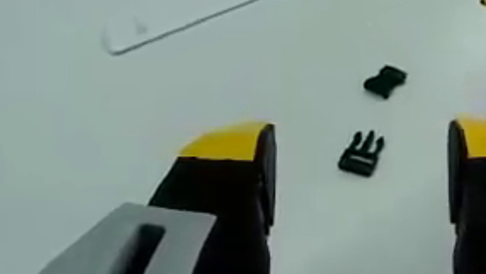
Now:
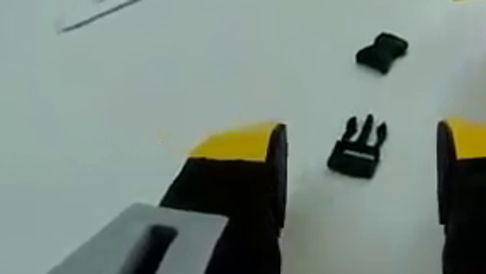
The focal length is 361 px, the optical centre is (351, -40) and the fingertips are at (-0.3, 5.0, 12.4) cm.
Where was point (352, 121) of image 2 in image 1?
[358, 135]
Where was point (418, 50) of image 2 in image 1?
[417, 78]
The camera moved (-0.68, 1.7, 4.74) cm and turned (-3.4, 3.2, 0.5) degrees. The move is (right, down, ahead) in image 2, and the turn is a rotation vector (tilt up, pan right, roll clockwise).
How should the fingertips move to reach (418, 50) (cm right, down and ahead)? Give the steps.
In image 1: (417, 78)
Lens distortion: small
Corrected for the turn = (417, 78) rotated by (3.4, -3.2, -0.5) degrees = (396, 53)
Disparity in x = 396 - 418 = -22 px
Pixels from centre = 396 - 351 = 45 px
Depth = (focal length * move right - pixels from centre * move ahead) / disparity = (361 * (-0.68) - 45 * 4.74) / (-22) = (-245.48 - 213.3) / (-22) = -458.78 / (-22) = 20.9 cm
Right of the camera ~ 4.0 cm
Down from the camera ~ 5.3 cm
Offset = (right, down, depth) - fingertips = (4.0, 5.3, 20.9) - (-0.3, 5.0, 12.4) = (4.3, 0.3, 8.5) cm
Is that point where the fingertips would close? no
